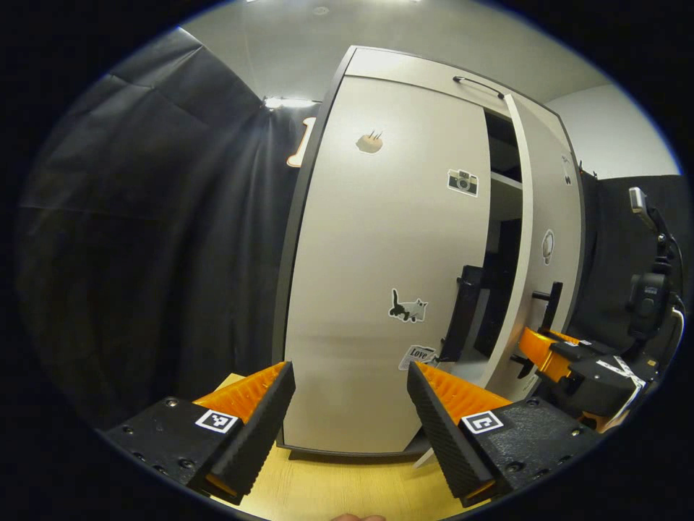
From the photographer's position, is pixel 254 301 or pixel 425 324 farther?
pixel 254 301

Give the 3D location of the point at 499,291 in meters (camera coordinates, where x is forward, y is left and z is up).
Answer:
(0.529, -0.418, -0.094)

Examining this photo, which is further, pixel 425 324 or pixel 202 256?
pixel 202 256

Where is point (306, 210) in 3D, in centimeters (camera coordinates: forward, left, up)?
(26.4, 4.7, 6.6)

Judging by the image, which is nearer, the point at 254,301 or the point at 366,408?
the point at 366,408

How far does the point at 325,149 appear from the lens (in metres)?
0.261

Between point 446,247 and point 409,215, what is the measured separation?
6.5 cm

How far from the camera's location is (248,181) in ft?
2.756

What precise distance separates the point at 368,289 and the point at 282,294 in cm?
10.3

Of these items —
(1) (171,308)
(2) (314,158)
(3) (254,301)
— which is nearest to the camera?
(2) (314,158)

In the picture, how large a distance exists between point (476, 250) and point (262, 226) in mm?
807

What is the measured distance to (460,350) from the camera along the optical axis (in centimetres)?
24.4

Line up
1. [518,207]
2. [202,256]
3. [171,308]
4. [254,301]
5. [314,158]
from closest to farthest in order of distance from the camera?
[314,158] < [518,207] < [171,308] < [202,256] < [254,301]

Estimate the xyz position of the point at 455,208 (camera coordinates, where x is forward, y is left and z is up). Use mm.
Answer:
(269, -139, 76)

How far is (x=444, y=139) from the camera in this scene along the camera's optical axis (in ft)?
0.871

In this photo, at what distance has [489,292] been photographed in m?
0.574

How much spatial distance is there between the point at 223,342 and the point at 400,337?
0.787m

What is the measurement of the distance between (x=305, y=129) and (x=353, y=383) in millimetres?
1080

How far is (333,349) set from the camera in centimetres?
27.7

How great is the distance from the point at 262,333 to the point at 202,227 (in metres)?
0.541

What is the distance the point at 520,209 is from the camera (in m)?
0.410

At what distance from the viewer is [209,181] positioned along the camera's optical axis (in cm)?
63.2

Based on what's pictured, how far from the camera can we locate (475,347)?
57.5 centimetres
